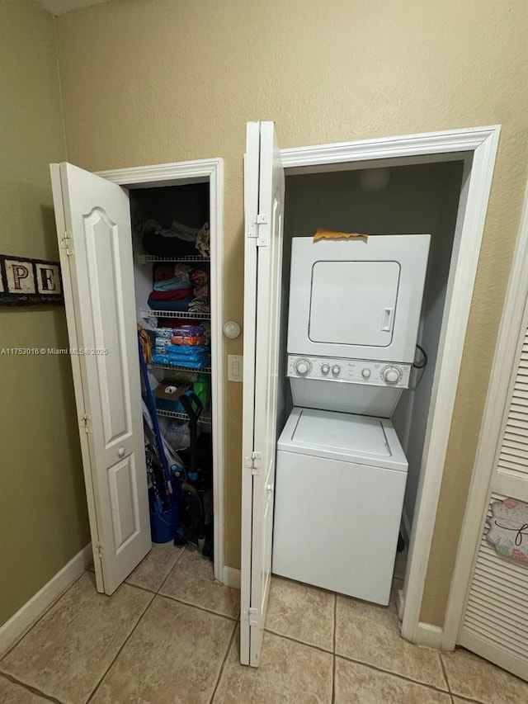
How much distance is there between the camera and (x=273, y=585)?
5.13ft

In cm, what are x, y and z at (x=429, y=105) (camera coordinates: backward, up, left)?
(-96, 83, -56)

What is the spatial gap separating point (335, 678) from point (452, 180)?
241cm

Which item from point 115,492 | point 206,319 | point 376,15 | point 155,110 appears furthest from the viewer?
point 206,319

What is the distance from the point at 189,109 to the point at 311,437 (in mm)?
1555

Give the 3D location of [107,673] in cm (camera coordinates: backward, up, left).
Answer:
(-117, -132, 64)

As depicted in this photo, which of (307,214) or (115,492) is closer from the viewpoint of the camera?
(115,492)

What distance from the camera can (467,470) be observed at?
1148mm

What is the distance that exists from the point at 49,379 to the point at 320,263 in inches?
55.2

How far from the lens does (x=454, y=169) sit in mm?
1511

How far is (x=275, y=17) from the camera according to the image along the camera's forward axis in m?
1.03

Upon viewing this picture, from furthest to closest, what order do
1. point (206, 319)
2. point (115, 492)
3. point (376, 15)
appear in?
point (206, 319) → point (115, 492) → point (376, 15)

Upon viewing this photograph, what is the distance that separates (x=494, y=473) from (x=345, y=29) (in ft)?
5.58

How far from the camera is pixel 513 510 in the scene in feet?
3.59

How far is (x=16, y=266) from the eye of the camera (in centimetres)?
118

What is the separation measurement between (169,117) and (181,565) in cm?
230

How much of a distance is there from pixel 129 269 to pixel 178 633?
1.74m

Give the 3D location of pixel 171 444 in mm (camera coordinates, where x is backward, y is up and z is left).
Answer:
(-2006, -652, 655)

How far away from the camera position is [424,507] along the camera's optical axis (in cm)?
120

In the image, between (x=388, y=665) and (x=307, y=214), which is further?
(x=307, y=214)

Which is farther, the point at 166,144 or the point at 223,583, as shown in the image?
the point at 223,583

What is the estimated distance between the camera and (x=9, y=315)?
1181 millimetres

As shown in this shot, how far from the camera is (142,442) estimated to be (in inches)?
62.8
